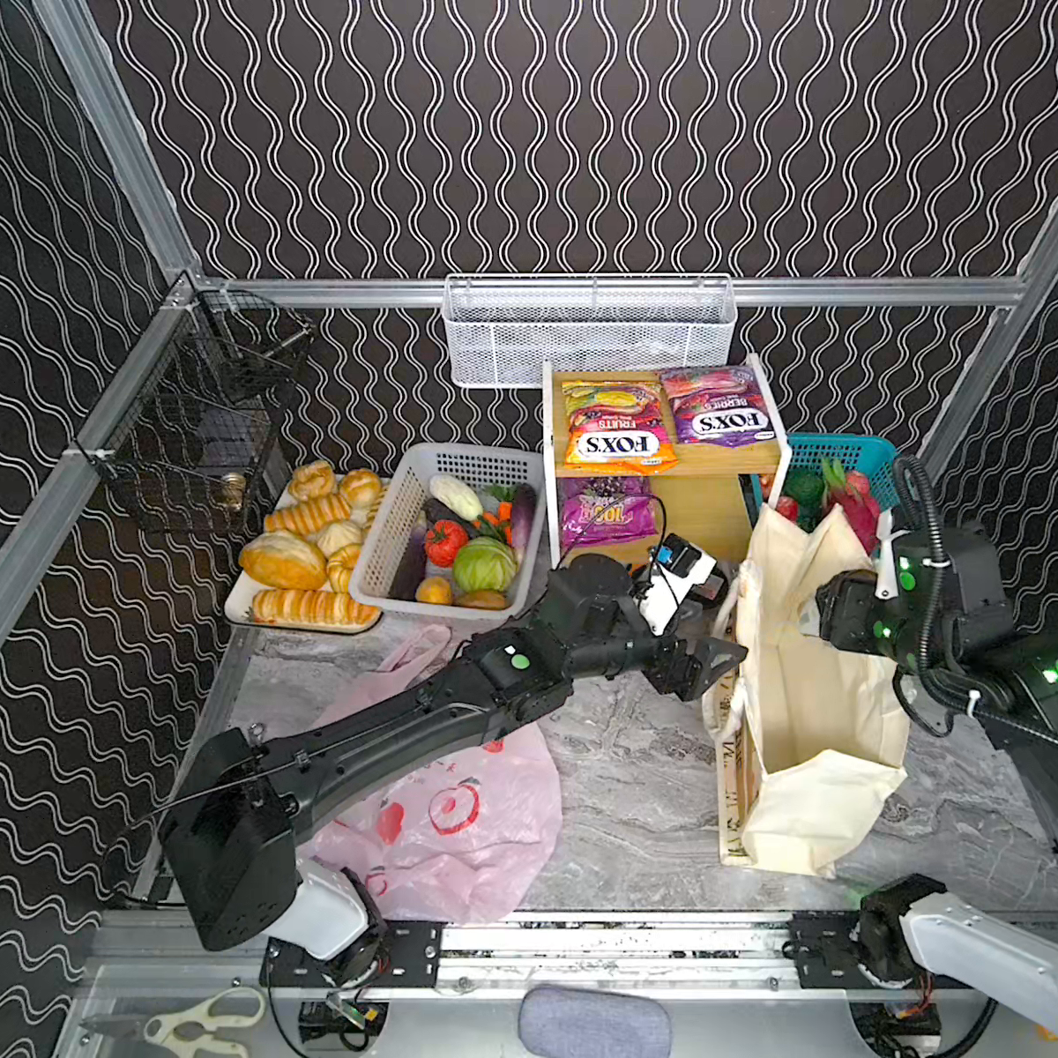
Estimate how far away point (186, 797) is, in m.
0.447
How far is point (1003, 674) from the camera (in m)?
0.441
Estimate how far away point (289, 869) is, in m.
0.436
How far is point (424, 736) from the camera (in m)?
0.494
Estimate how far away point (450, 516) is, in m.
1.133
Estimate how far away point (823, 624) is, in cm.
64.0
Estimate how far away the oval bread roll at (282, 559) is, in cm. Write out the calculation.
Physical size ≈ 13.0 cm
Edge pixels: (240, 559), (324, 559)
Apparent size = 324 − 240 = 84 px
Focal length ≈ 660 px
Distance = focal length × physical size ÷ apparent size = 660 × 13.0 ÷ 84 = 102.1 cm
